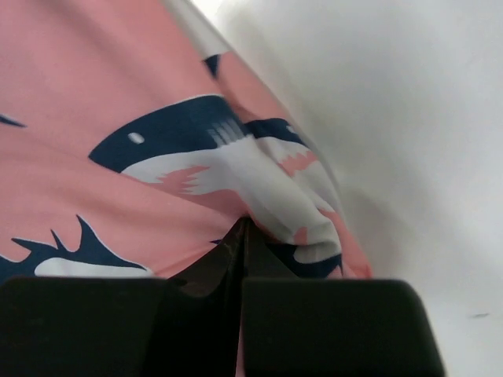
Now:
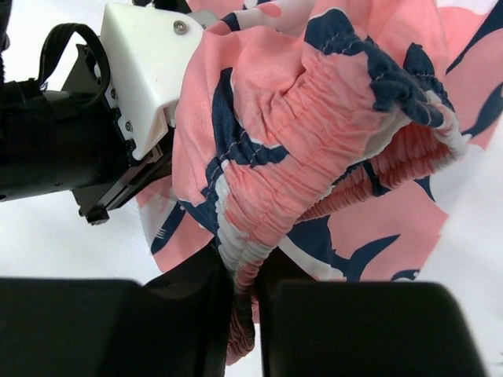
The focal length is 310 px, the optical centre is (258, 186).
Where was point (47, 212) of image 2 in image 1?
out of view
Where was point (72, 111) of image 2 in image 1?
out of view
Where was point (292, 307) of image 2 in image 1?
on the gripper
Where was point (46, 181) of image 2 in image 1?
out of view
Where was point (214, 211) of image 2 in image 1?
moved
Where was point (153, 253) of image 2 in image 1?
out of view
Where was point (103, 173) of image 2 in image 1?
out of view
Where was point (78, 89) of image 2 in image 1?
out of view
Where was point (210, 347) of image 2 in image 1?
on the gripper
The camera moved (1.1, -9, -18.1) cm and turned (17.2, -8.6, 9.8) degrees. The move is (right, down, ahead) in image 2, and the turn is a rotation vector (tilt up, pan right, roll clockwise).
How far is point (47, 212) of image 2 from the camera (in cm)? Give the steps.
Match in image 1: out of view, so can't triangulate
Depth by eye ≈ 32.1 cm
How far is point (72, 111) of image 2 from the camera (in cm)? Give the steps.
Match in image 1: out of view, so can't triangulate
Depth by eye ≈ 15.8 cm
